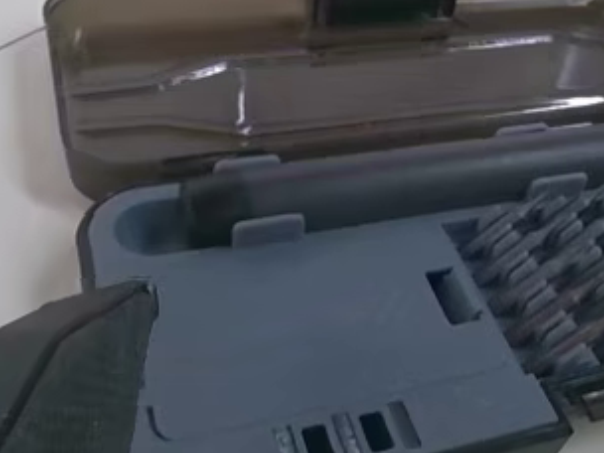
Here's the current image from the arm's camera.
Work out how far the surface at <243, 126> is from the camera's viewpoint. Round it. -> Approximately 21 cm.
Of the case at <374, 348> and the surface at <48, 271>, which lies nearer to the camera? -> That's the case at <374, 348>.
What is the depth value of the surface at <146, 201>? Round it. -> It's 17 cm away.
Seen from the camera, which is farther off, the surface at <485, 94> or the surface at <501, 259>? -> The farther one is the surface at <485, 94>.
Farther one, the surface at <165, 128> or the surface at <583, 289>? -> The surface at <165, 128> is further.
What distance is there between the surface at <501, 259> and the case at <374, 348>? Round it. -> It comes to 4 cm.
